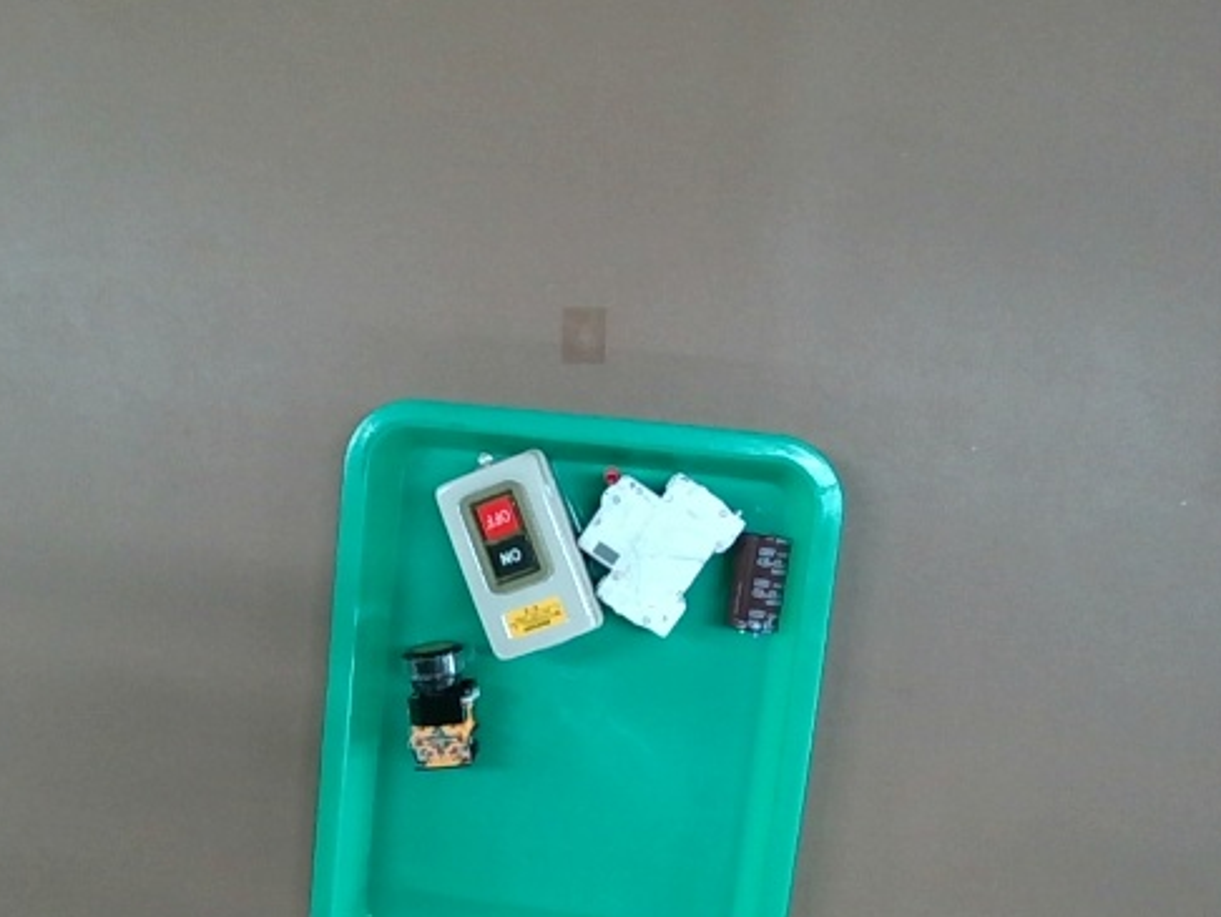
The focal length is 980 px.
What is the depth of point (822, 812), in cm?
54.0
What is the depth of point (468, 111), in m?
0.519
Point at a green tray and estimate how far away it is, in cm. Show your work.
Location: (596, 873)
Edge pixels: (328, 692), (811, 743)
Span in pixels = sqrt((811 - 328)^2 + (743 - 692)^2) = 486 px
Real span ≈ 26.1 cm
Depth = focal length * real span / span in pixels = 980 * 26.1 / 486 = 52.6 cm
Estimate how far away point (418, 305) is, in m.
0.534
